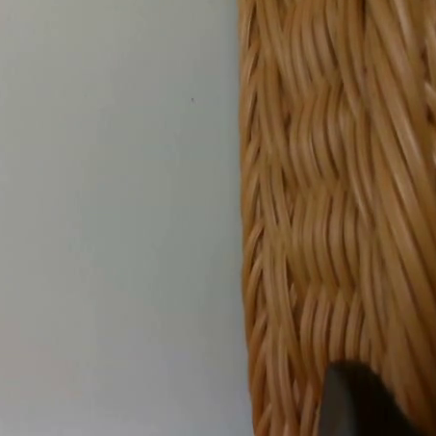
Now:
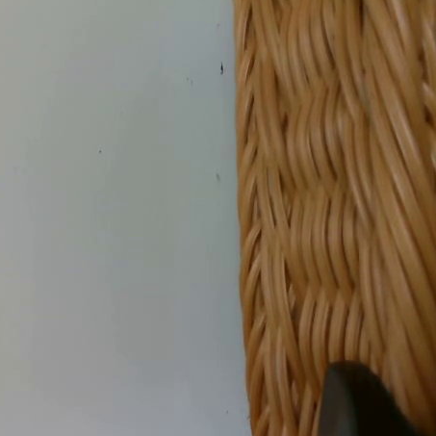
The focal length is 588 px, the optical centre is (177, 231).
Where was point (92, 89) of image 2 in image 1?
[185, 25]
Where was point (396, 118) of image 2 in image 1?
moved
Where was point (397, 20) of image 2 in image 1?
moved
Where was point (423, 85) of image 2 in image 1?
moved
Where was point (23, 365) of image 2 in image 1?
[90, 327]
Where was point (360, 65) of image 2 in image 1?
moved
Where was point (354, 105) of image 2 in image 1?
moved
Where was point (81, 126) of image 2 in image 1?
[170, 66]
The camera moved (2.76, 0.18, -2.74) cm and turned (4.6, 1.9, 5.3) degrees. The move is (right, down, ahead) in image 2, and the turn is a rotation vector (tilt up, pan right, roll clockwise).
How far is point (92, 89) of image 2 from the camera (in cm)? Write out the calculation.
Match in image 1: (185, 25)
Lens distortion: small
Without the rotation = (185, 25) rotated by (-4.6, -1.9, -5.3) degrees = (149, 78)
Disparity in x = 149 - 92 = 57 px
Pixels from centre = 149 - 177 = -28 px
Depth = (focal length × move right - pixels from centre × move ahead) / disparity = (588 × 2.76 - (-28) × (-2.74)) / 57 = (1622.88 - 76.72) / 57 = 1546.16 / 57 = 27.1 cm
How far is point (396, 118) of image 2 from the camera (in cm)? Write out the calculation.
Match in image 1: it moved, so can't triangulate
Depth by eye ≈ 10.6 cm
